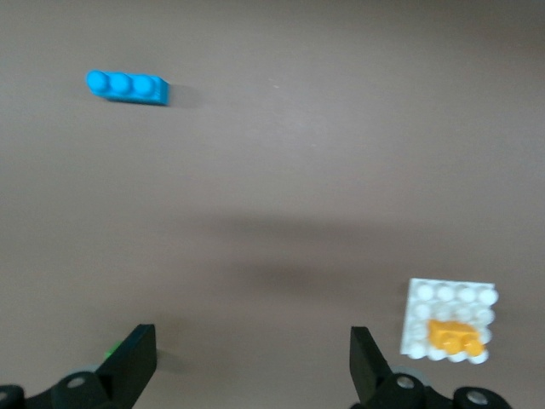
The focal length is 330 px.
The lateral and vertical move bringing the gripper in line with the block at (137,89) is 17.3 cm left and 19.6 cm up.
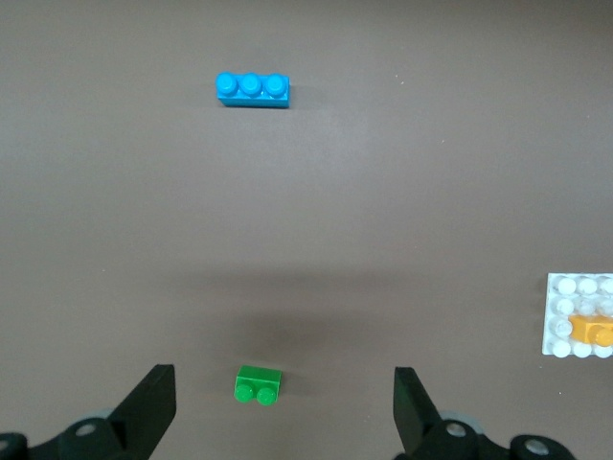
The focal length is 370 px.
The lateral and vertical move bringing the gripper in line with the block at (250,90) is 6.6 cm left and 21.8 cm up.
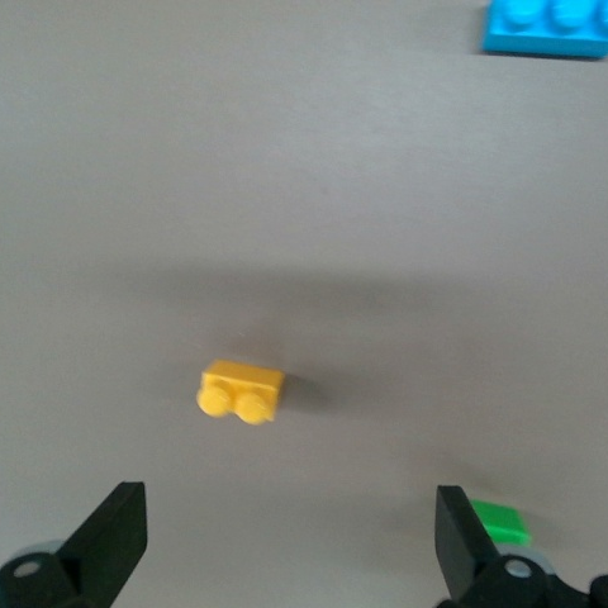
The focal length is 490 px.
The lateral and vertical move bringing the gripper in line with the block at (566,28) is 17.4 cm right and 23.7 cm up.
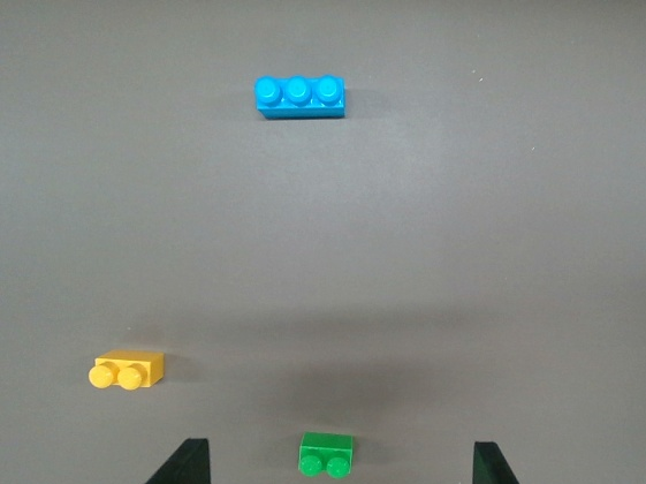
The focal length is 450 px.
The lateral and vertical move bringing the gripper in line with the green two-stud brick at (324,452) is 4.7 cm left and 17.2 cm down.
